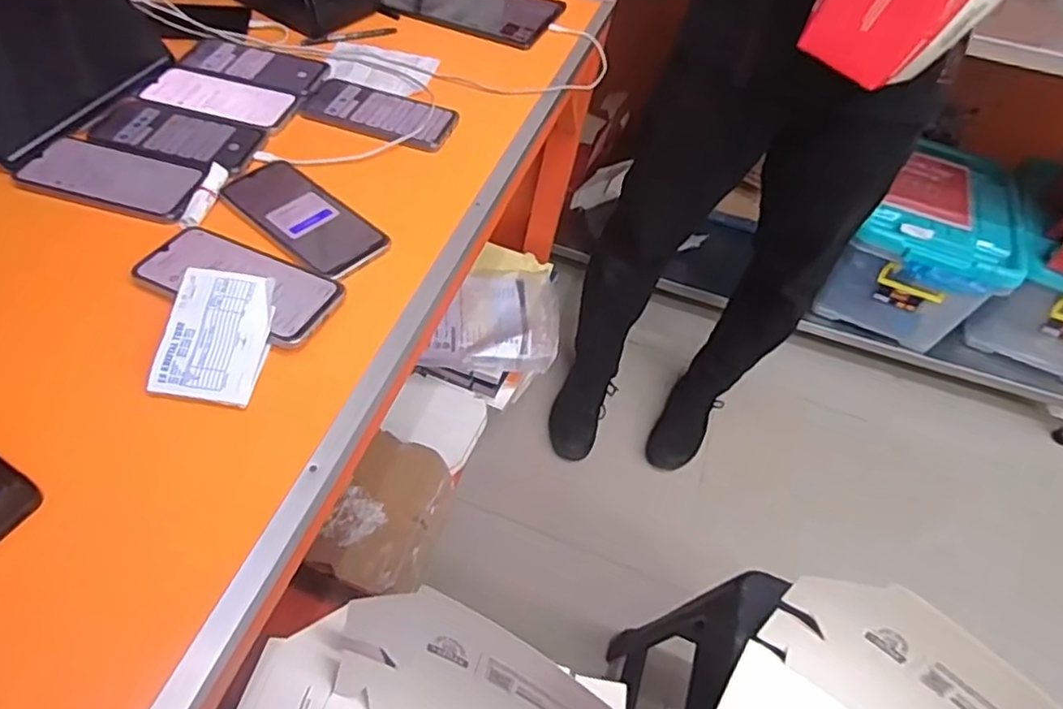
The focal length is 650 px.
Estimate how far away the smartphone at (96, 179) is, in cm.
62.7
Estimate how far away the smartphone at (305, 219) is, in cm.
62.1
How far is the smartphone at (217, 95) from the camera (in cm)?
74.1
